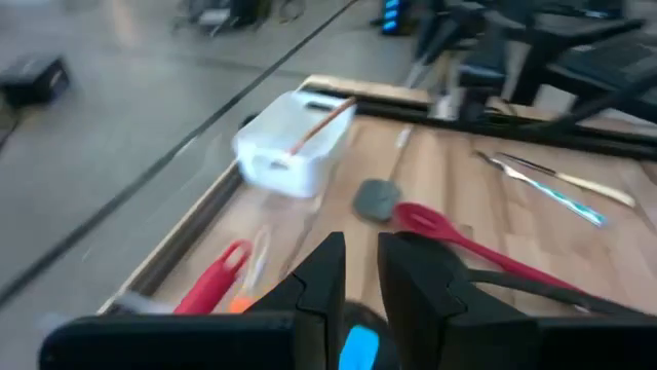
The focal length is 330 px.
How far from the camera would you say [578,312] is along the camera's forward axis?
0.374m

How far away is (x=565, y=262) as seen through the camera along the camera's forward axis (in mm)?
430

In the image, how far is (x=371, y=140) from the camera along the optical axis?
648 millimetres

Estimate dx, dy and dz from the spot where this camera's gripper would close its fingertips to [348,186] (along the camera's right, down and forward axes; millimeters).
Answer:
(17, -21, 430)

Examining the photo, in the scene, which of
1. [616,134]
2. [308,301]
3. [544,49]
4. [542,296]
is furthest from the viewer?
[544,49]

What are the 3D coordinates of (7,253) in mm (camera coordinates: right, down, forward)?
(-1435, 289, 1460)

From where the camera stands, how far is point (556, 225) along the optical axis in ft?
1.585

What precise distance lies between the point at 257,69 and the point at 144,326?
3.347m

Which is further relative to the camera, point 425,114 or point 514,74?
point 514,74

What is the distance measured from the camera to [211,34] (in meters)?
3.826

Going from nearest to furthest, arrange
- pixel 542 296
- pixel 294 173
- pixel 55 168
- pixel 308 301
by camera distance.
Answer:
pixel 308 301 → pixel 542 296 → pixel 294 173 → pixel 55 168

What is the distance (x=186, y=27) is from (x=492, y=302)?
184.94 inches

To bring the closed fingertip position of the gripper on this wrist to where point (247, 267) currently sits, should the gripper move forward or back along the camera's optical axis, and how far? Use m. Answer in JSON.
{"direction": "forward", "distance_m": 0.302}

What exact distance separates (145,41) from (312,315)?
4.319m

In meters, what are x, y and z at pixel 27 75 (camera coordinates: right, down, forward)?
(-2.157, -0.796, 2.334)

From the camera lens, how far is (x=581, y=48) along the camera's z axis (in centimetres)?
81.7

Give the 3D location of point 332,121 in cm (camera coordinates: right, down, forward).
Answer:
(0.1, -11.4, 57.4)

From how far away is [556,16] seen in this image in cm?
90.4

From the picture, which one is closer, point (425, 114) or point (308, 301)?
point (308, 301)

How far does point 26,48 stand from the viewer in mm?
3208

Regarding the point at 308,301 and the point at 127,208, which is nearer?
the point at 308,301

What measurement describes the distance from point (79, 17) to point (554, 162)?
17.270ft

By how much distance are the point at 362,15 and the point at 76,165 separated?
3.970 metres

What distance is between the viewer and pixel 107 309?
0.344 metres

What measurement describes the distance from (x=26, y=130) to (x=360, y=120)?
8.483 feet

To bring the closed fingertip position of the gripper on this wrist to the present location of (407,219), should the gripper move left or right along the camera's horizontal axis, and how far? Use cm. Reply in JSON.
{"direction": "right", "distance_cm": 9.5}

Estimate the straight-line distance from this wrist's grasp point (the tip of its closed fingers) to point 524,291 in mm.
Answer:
363
